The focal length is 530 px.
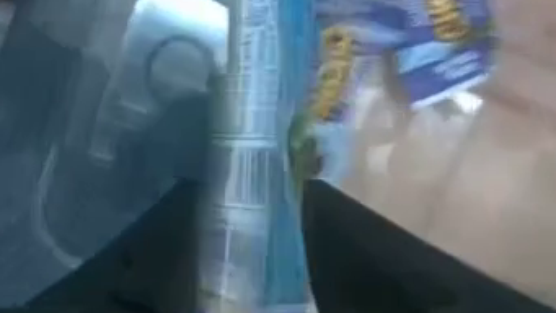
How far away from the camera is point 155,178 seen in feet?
0.67

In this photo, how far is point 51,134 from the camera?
198 mm

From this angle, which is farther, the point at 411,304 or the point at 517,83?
the point at 517,83

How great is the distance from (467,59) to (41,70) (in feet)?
0.52

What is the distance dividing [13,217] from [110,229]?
39 millimetres

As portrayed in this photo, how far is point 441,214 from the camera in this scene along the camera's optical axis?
214 mm

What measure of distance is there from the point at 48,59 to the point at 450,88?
5.90 inches

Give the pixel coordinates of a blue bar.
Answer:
(251, 139)

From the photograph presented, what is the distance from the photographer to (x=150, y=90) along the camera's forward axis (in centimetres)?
19.9

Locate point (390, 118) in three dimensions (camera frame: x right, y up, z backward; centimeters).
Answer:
(4.1, 1.5, -20.5)

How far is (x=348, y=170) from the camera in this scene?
208 mm

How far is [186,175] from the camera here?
204mm

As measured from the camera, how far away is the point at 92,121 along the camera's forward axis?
7.82 inches

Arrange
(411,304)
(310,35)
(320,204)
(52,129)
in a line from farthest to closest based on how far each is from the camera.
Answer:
(52,129), (310,35), (320,204), (411,304)

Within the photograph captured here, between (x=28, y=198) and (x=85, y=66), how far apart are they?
0.188ft

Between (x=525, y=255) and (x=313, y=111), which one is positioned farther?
(x=525, y=255)

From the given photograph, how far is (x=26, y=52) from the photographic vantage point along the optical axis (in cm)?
19.4

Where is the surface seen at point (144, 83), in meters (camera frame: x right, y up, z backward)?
(-0.052, 0.028, -0.199)
